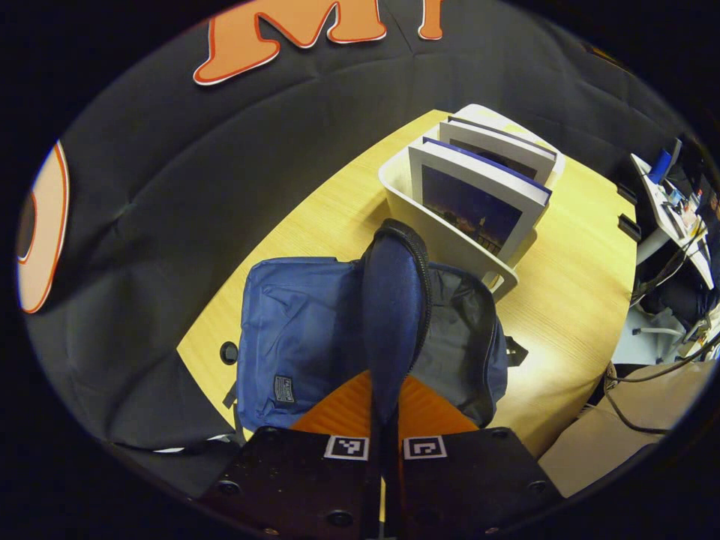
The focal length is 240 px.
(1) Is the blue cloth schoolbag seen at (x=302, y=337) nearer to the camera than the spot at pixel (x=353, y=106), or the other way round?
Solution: blue cloth schoolbag seen at (x=302, y=337)
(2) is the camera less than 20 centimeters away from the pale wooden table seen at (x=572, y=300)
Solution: no
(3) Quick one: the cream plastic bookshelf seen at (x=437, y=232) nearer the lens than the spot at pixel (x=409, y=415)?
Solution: no
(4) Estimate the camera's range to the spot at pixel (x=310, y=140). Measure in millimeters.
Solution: 405
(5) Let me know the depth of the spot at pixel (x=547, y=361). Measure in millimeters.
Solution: 314
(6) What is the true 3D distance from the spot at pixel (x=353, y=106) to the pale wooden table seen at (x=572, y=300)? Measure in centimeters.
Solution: 66.0
